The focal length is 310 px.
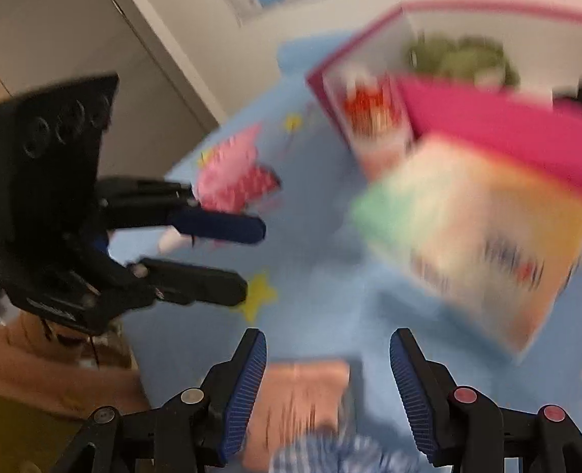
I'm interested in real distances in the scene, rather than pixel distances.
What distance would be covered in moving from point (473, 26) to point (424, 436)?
1.168ft

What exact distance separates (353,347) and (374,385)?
30 mm

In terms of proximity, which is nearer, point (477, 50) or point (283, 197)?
point (477, 50)

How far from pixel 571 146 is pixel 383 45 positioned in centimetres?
24.7

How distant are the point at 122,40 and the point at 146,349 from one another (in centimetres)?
142.9

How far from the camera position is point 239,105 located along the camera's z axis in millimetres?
1219

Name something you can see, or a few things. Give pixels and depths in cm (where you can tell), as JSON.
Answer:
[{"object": "peach pack", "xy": [297, 402], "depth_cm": 16.3}, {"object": "door", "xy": [48, 40]}, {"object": "green plush", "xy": [459, 56], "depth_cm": 22.8}, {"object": "pastel tissue pack", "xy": [475, 244], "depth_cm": 12.8}, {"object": "open pink box", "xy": [530, 142], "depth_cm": 12.8}]

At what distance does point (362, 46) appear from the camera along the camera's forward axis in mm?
275

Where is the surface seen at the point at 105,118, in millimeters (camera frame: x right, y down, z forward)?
(-118, -74, 162)

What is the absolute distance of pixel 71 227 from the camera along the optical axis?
140 millimetres

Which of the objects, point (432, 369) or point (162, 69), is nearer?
point (432, 369)

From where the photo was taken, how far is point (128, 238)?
1.537 feet

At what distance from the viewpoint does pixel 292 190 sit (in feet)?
1.047

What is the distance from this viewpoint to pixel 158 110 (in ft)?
4.292

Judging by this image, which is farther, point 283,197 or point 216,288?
point 283,197

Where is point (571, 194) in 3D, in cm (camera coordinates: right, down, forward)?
(14.5, -2.5, 11.4)

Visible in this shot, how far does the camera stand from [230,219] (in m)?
0.177

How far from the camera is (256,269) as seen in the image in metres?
0.273
